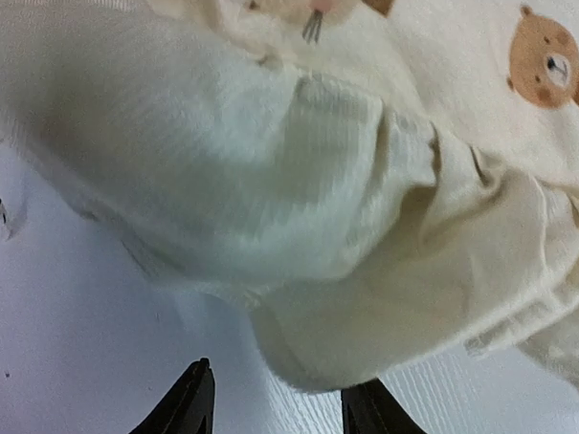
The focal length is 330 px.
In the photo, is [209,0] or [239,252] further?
[209,0]

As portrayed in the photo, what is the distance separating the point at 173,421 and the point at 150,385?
10.4 centimetres

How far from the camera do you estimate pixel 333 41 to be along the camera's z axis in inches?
8.20

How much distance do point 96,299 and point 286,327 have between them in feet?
0.345

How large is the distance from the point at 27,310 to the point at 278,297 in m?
0.148

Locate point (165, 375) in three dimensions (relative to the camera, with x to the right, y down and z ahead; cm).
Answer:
(-6.5, 8.4, 14.9)

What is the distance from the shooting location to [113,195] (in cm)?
15.8

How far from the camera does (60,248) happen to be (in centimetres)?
15.7

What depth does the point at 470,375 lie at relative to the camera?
18.2 centimetres

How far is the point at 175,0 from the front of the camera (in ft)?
0.635

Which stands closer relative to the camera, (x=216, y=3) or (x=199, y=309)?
(x=199, y=309)

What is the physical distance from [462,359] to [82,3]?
390 millimetres

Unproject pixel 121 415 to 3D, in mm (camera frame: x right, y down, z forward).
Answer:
(-91, 109, 138)

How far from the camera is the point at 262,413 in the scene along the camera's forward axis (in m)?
0.151

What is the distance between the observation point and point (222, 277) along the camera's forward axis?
16.0 centimetres

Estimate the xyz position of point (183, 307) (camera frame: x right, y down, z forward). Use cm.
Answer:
(-5.7, 4.9, 16.5)

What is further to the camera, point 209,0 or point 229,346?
point 209,0

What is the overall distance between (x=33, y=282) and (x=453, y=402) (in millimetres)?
274

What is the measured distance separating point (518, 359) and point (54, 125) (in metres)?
0.370

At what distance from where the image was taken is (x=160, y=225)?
0.157m

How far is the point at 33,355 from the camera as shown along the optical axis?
135 mm
